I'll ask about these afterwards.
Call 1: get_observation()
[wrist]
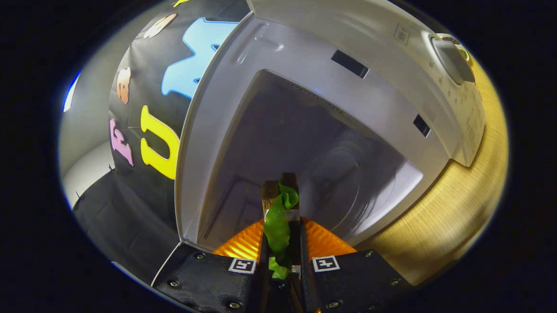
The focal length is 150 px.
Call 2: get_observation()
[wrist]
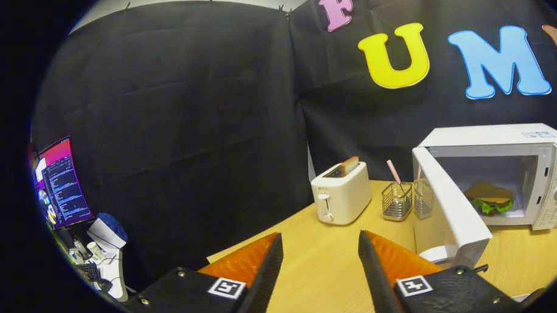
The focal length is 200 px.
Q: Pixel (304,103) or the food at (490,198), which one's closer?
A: The food at (490,198)
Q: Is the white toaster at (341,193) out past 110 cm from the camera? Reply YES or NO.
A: NO
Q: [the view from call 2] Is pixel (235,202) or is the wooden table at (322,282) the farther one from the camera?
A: Pixel (235,202)
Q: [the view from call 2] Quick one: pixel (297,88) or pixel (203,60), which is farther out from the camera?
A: Pixel (297,88)
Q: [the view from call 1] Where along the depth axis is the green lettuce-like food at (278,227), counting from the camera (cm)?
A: 9.8 cm
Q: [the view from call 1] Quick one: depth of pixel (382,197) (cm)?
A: 12.5 cm
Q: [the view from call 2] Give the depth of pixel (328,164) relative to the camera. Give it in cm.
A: 102.6 cm
